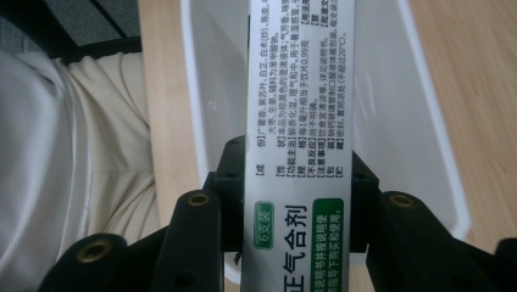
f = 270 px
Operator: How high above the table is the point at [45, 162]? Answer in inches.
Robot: Its height is 0.8 inches.
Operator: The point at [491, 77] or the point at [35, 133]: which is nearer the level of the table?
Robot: It's the point at [491, 77].
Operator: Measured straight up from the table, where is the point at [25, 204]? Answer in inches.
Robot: Its height is 1.1 inches.
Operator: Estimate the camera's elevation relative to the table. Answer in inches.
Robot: It's 12.5 inches up.
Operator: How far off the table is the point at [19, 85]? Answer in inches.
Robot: It's 0.8 inches up.
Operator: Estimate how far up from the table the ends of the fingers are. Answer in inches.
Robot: The tips are 8.1 inches up.
